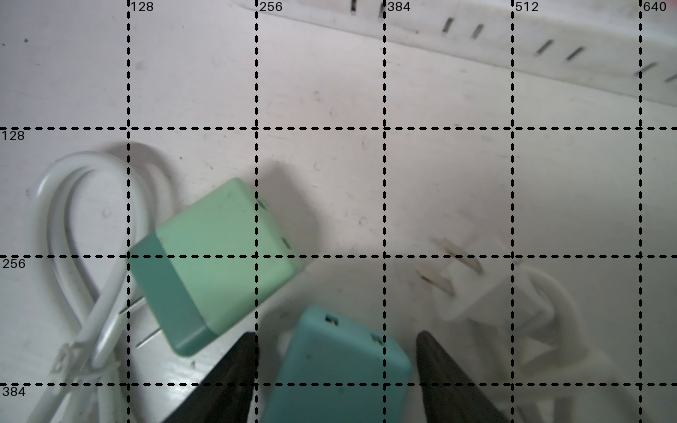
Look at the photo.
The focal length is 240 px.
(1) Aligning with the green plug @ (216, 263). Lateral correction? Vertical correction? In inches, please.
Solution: Left by 1.5 inches, up by 1.4 inches
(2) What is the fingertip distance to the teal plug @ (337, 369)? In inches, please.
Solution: 0.8 inches
